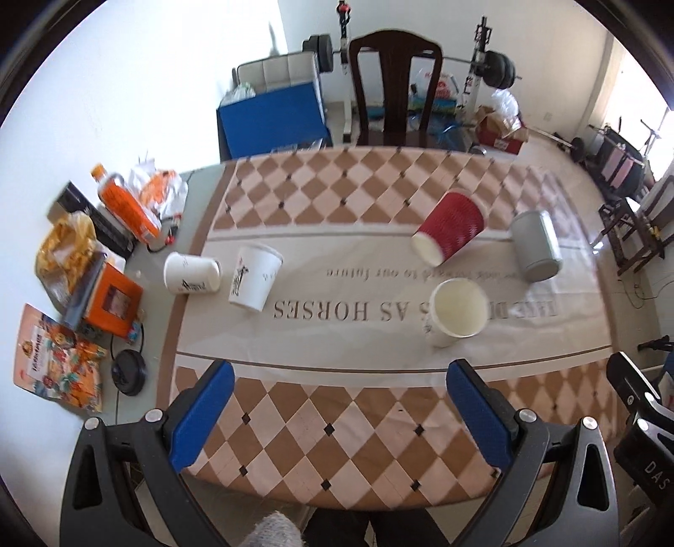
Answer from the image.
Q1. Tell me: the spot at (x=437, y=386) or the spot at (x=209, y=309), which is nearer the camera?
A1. The spot at (x=437, y=386)

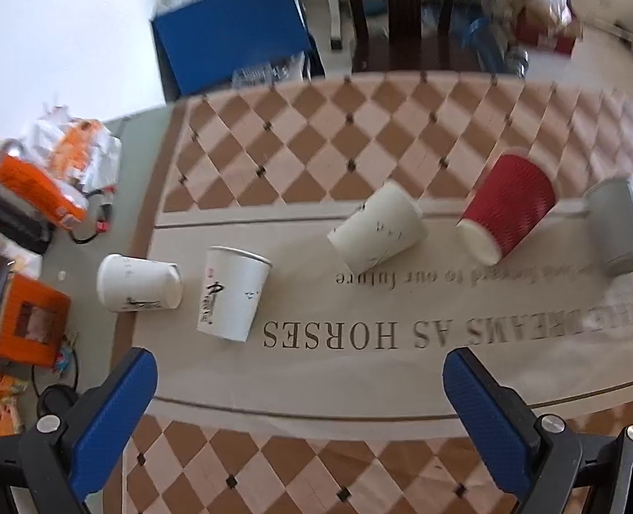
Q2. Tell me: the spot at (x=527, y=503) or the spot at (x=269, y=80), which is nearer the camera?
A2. The spot at (x=527, y=503)

